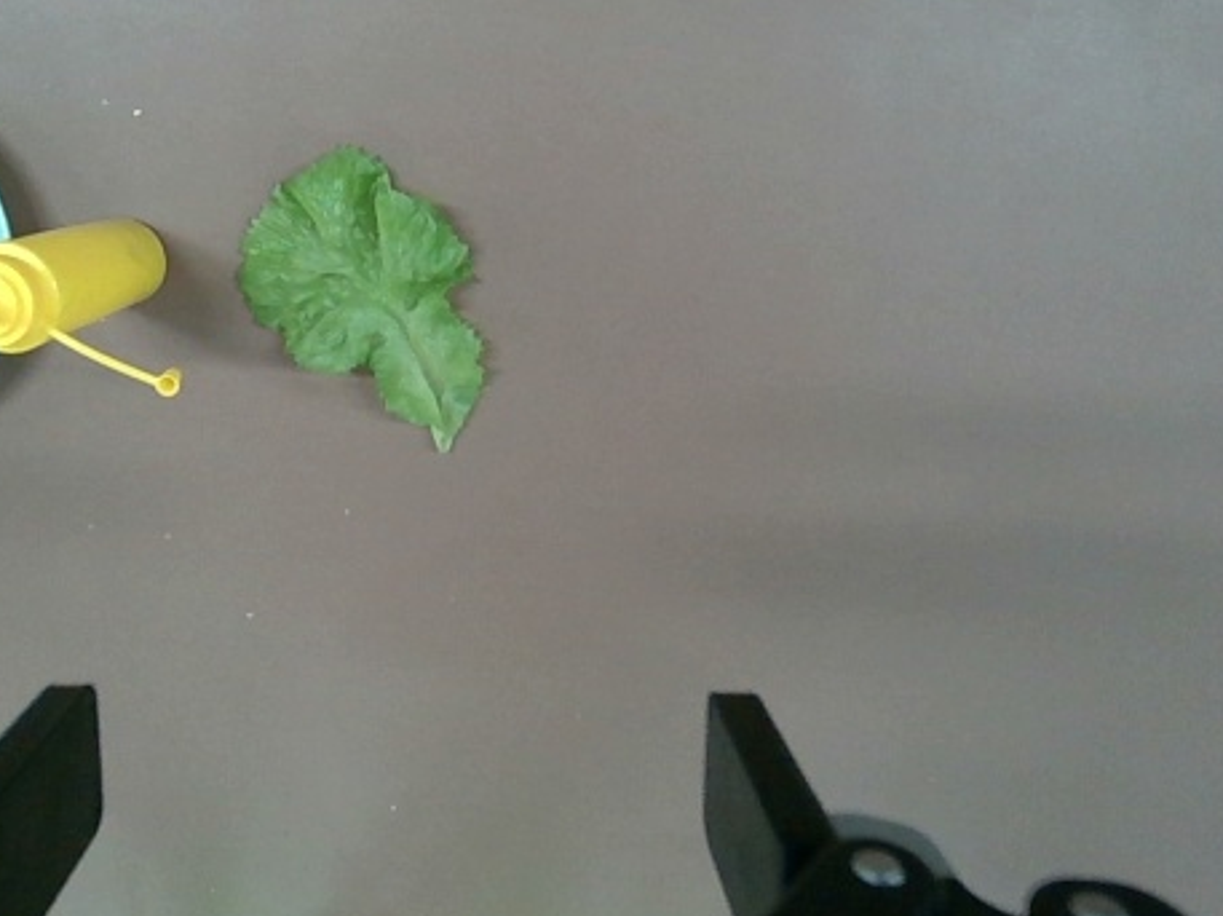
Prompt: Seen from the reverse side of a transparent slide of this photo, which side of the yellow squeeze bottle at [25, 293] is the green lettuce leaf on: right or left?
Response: Left.

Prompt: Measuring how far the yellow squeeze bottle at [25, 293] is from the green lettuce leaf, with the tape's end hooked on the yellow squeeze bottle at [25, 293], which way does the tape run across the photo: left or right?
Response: Right.

